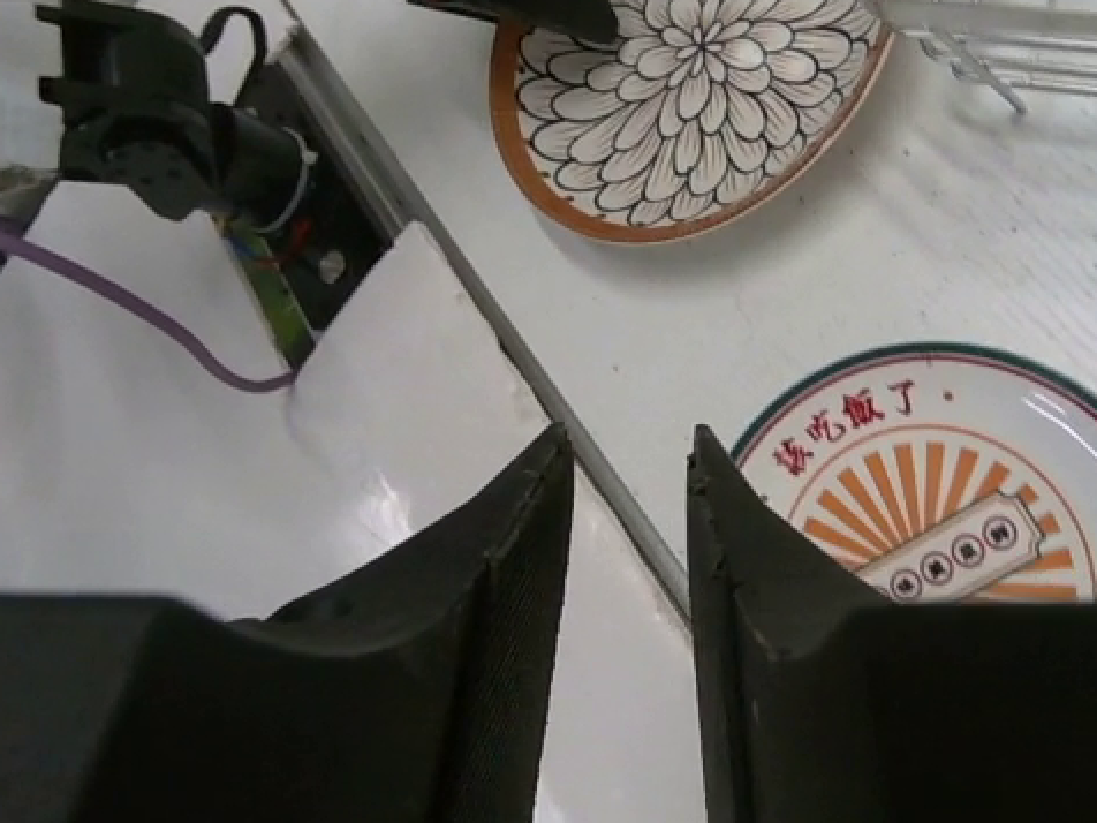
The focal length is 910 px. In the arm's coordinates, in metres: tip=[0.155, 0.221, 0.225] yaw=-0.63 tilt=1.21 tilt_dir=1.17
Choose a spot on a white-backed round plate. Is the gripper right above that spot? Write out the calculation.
White-backed round plate: pixel (950, 469)
Spot straight below the gripper: (940, 522)
Gap right in the image ~ 0.005 m
Gap up in the image ~ 0.019 m
Image right, in the arm's axes = (cos(yaw), sin(yaw)) = (cos(-0.63), sin(-0.63)) = (0.808, -0.589)
Image up, in the arm's axes = (-sin(yaw), cos(yaw)) = (0.589, 0.808)
Move = gap right * image right + gap up * image up = 0.005 * (0.808, -0.589) + 0.019 * (0.589, 0.808) = (0.015, 0.012) m
Goal = tip + move = (0.155, 0.221) + (0.015, 0.012) = (0.170, 0.233) m
Length of the move = sqrt(0.015**2 + 0.012**2) = 0.019 m
Lined up (within 0.02 m)? 0.019 < 0.02, so yes
